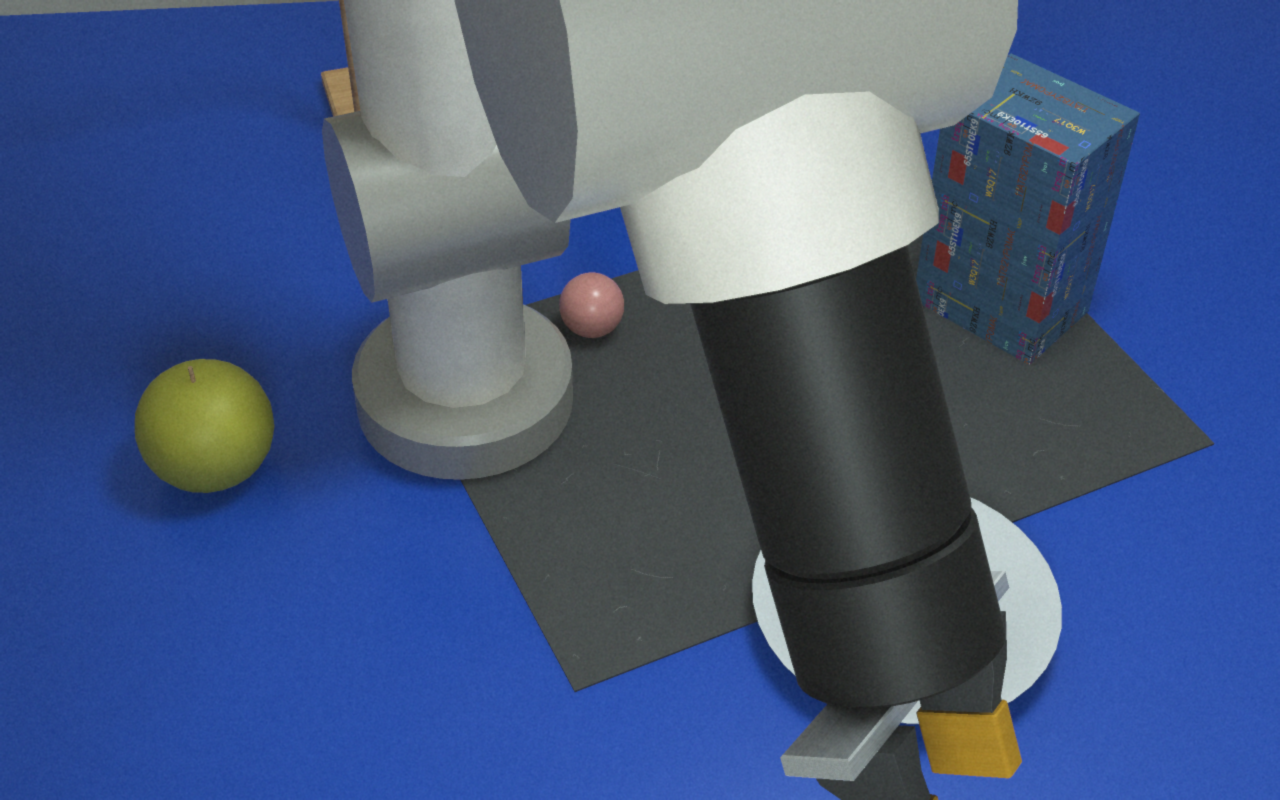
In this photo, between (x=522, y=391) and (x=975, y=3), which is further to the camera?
(x=522, y=391)

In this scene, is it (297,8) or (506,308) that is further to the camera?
(297,8)

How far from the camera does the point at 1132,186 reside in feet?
3.798

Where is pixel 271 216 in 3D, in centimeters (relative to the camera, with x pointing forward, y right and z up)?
(113.0, -24.5, 12.2)

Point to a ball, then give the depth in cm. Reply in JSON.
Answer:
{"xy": [591, 305], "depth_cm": 101.8}

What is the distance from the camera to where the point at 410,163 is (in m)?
0.839

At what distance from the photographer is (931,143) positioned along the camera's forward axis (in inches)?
46.89

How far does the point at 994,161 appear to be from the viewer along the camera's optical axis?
962 mm

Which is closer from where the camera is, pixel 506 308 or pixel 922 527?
pixel 922 527

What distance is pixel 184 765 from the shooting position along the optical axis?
0.832 metres

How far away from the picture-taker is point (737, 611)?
898mm

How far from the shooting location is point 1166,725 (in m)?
0.851

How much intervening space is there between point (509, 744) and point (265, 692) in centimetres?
12.9

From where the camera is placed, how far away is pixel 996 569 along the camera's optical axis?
2.974 ft

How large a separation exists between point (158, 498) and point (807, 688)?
0.606 m

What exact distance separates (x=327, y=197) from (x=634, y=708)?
46.0 cm

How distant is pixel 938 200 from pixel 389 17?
0.373 metres

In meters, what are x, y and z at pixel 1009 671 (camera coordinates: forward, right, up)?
(0.855, 0.186, -0.137)
